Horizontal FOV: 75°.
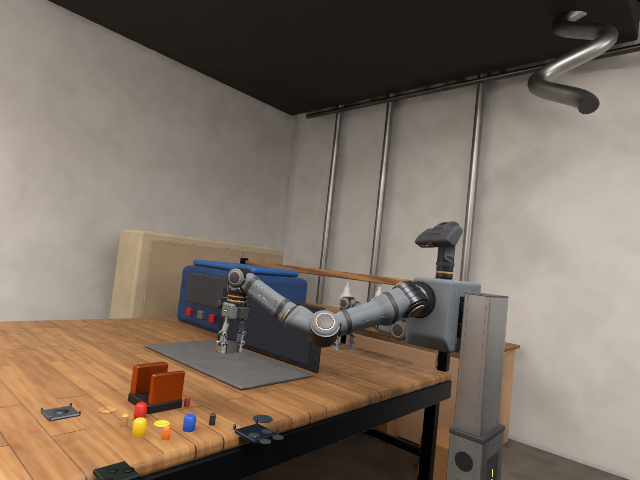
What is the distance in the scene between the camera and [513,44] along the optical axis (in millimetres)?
3743

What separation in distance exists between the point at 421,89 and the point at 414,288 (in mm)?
4157

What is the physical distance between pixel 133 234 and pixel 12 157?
1.212 m

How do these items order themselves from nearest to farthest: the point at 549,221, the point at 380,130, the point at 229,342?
the point at 229,342
the point at 549,221
the point at 380,130

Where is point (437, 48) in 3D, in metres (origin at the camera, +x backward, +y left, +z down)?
(-3.944, -1.104, -1.800)

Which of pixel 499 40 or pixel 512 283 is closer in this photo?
pixel 499 40

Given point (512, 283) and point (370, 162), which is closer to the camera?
point (512, 283)

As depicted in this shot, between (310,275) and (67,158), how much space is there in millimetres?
3134

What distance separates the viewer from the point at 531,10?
128.19 inches

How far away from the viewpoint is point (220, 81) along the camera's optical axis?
17.211 ft

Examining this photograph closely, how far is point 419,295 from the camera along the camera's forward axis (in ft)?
4.370

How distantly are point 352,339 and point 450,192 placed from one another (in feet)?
9.605

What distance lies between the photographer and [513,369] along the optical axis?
3.799 metres

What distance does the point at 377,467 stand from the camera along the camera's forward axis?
9.991 ft

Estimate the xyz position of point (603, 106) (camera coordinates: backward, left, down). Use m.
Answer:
(-3.689, -2.492, -1.173)

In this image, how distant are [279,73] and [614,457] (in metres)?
4.855

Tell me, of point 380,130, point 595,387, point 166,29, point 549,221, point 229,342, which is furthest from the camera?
point 380,130

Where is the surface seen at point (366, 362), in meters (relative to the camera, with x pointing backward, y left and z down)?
(-2.581, -0.286, 0.753)

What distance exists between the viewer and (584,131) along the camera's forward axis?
3.764 metres

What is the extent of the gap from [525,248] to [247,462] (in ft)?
11.332

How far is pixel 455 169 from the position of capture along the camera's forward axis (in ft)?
14.870

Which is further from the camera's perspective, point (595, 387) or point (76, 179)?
point (76, 179)

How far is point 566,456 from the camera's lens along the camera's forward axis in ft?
11.723
